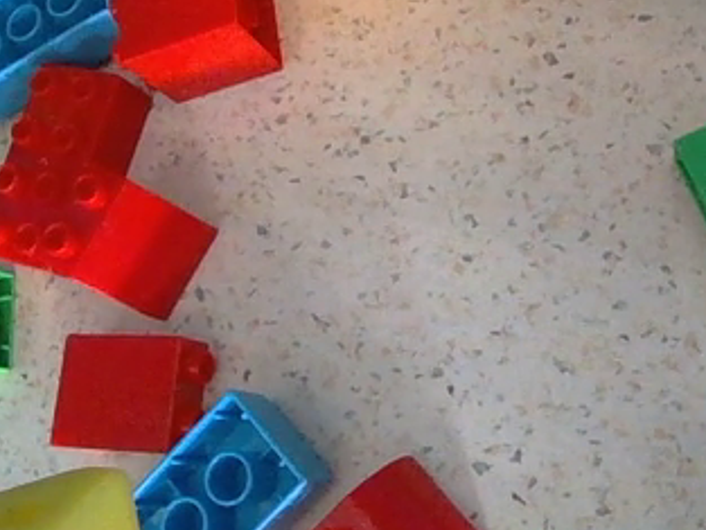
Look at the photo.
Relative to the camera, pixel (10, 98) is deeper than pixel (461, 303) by 5.6 centimetres.
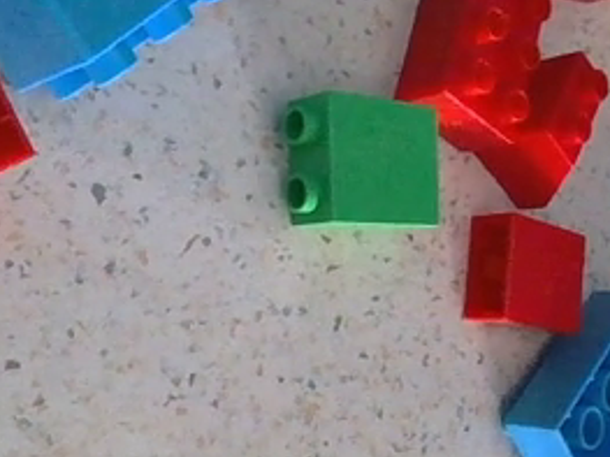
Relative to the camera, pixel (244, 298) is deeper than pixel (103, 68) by 4.9 centimetres.
